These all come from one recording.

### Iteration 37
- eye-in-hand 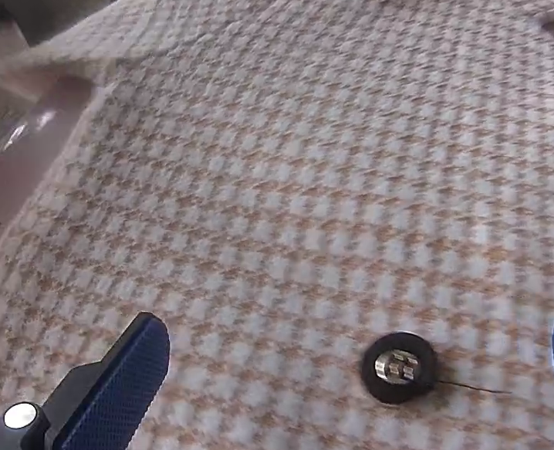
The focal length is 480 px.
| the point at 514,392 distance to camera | 5.5 inches |

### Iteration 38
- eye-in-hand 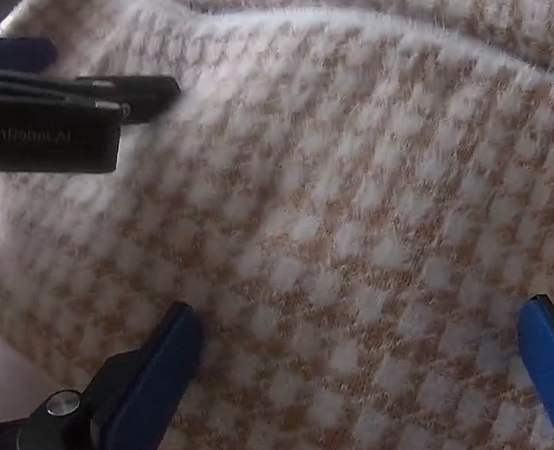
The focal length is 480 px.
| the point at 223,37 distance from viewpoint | 7.3 inches |
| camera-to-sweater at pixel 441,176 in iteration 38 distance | 4.9 inches |
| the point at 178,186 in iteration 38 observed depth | 5.6 inches |
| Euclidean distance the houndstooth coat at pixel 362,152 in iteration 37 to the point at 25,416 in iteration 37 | 6.8 inches |
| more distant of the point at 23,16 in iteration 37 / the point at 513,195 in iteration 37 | The point at 23,16 in iteration 37 |
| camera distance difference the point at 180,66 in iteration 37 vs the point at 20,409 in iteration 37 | 6.9 inches |
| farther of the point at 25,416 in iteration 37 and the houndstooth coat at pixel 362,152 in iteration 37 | The houndstooth coat at pixel 362,152 in iteration 37 |
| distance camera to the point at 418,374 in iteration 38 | 4.2 inches |
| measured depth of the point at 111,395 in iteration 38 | 3.2 inches |
